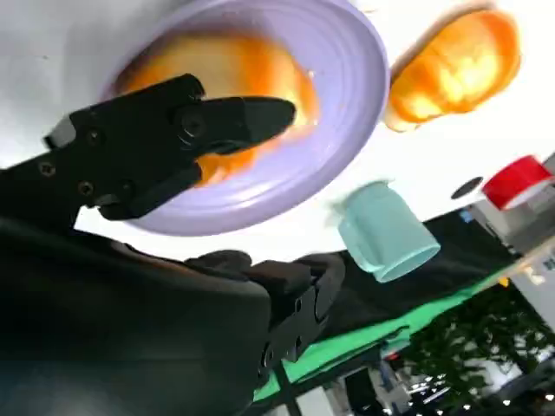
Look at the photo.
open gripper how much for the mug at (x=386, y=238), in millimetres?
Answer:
115 mm.
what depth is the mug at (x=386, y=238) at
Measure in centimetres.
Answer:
35.4 cm.
